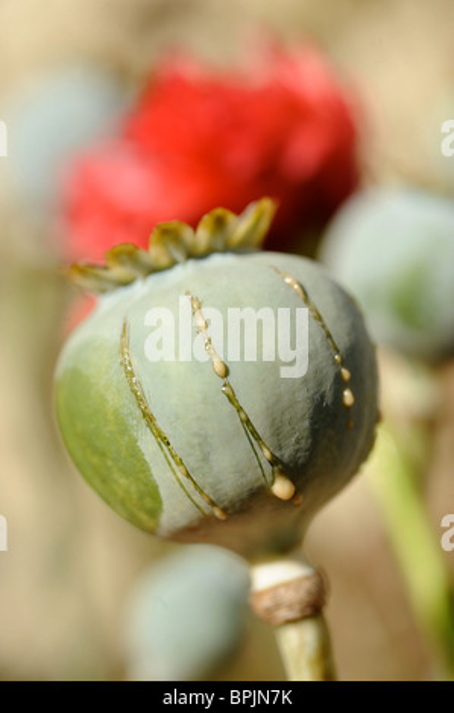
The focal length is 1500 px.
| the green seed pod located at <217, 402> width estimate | 1.9 inches |
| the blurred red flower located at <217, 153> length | 2.9 inches |
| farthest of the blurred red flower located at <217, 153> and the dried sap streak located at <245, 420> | the blurred red flower |
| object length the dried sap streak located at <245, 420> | 1.4 inches |
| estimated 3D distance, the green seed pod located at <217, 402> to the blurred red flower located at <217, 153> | 5.9 inches |
